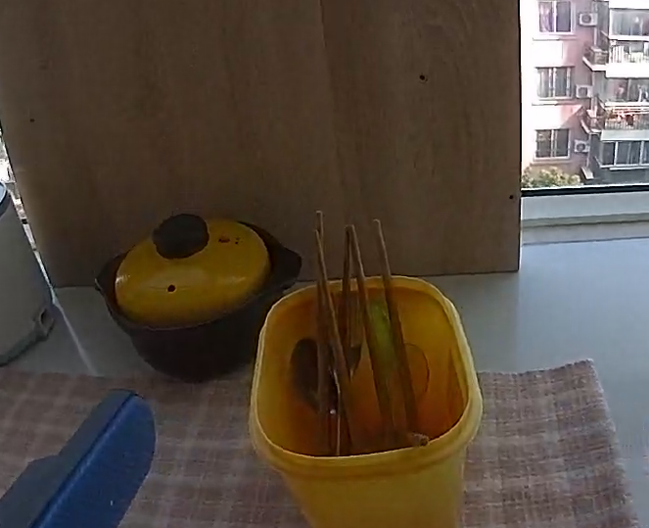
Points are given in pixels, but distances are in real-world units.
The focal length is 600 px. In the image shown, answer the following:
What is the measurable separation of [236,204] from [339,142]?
0.410 feet

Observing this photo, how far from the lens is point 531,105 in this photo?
611 mm

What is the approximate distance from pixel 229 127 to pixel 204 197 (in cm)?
8.1

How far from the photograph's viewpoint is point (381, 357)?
36.9cm

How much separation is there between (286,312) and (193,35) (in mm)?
292

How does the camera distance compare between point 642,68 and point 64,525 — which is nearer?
point 64,525

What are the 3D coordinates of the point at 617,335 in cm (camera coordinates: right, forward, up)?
(26.2, 49.6, -6.8)

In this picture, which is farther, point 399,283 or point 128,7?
point 128,7

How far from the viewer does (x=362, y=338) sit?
15.30 inches

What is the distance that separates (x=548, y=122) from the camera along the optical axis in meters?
0.62

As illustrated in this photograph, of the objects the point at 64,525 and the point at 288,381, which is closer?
the point at 64,525

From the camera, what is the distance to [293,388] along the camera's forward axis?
37.4cm

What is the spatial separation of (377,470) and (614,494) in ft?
0.67

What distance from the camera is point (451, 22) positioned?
0.48 m

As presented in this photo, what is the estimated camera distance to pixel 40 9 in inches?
20.44

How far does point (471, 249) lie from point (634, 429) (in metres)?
0.25

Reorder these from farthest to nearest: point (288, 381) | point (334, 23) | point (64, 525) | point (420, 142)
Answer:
1. point (420, 142)
2. point (334, 23)
3. point (288, 381)
4. point (64, 525)

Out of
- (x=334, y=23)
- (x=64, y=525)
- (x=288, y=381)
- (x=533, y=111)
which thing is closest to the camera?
(x=64, y=525)

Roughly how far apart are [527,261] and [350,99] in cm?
25.2

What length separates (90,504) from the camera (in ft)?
0.30

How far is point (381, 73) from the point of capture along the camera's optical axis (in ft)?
1.68

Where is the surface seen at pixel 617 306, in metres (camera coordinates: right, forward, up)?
(0.277, 0.527, -0.044)

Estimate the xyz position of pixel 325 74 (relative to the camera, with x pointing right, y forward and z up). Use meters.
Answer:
(-0.001, 0.521, 0.168)
